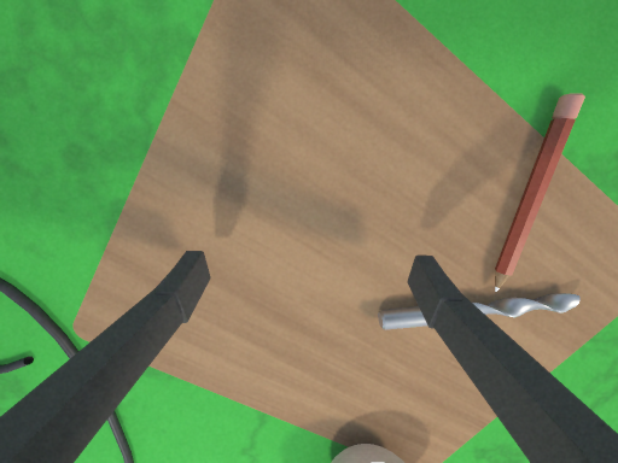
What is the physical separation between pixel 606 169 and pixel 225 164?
20.5 cm

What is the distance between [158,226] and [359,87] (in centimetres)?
12.5

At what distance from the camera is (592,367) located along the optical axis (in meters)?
0.18

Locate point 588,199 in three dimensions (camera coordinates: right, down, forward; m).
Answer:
(0.158, -0.018, 0.135)

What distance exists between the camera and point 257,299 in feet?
0.48

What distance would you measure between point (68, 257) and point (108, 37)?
0.372ft

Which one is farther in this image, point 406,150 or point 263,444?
point 263,444

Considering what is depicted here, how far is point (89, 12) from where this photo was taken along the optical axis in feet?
0.33

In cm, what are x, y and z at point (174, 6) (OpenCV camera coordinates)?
(-5.7, -9.5, 10.1)

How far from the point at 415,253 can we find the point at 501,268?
0.05 m

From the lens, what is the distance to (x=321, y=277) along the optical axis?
143 mm

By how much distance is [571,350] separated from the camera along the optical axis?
0.556 ft

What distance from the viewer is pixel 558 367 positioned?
17.5 cm

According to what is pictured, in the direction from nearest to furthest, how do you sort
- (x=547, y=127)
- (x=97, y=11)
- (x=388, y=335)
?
(x=97, y=11), (x=547, y=127), (x=388, y=335)

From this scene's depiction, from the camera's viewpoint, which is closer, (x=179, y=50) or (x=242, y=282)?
(x=179, y=50)

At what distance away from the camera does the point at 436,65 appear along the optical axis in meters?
0.11

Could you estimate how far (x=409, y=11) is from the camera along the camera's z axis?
4.11 inches
